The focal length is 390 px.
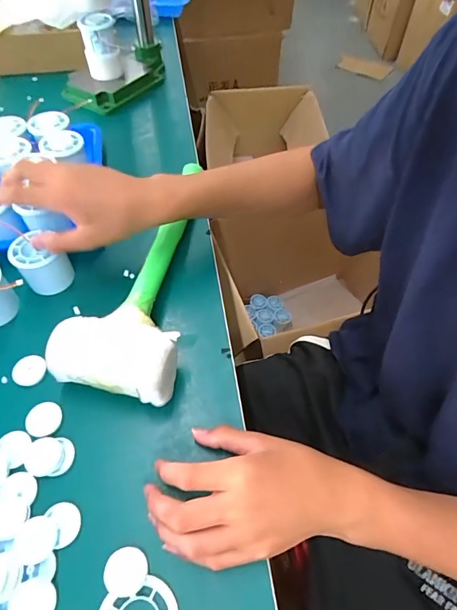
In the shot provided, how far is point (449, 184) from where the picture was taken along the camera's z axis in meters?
0.27

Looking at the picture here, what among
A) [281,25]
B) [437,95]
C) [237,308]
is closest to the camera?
[437,95]

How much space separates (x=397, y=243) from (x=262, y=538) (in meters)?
0.27

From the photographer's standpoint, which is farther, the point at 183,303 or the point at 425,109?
the point at 183,303

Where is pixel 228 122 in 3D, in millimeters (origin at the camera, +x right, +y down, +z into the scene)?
(-1, -626, 1332)

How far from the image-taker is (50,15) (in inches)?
25.96

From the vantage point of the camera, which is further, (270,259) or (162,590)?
(270,259)

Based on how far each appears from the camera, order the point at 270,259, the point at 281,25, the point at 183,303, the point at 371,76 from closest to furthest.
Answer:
the point at 183,303
the point at 270,259
the point at 281,25
the point at 371,76

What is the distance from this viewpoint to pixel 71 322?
368 mm

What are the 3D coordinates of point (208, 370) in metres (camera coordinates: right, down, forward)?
(-0.021, 0.066, 0.396)

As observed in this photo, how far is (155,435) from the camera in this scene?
355 mm

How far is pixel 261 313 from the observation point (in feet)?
3.99

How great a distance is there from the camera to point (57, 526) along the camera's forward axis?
30.9 cm

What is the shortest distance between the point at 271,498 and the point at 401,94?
0.33m

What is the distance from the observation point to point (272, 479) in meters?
0.29

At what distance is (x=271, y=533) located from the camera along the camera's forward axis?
0.934 ft

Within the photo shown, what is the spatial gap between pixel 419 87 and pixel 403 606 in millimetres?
549

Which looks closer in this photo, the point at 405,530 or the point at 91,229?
the point at 405,530

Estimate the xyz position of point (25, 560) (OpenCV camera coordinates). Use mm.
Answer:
(-152, 191, 291)

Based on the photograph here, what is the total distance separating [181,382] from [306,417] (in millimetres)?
192

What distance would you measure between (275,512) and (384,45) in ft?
7.83

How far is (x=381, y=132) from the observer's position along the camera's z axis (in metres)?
0.34

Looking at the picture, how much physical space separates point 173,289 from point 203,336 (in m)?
0.07
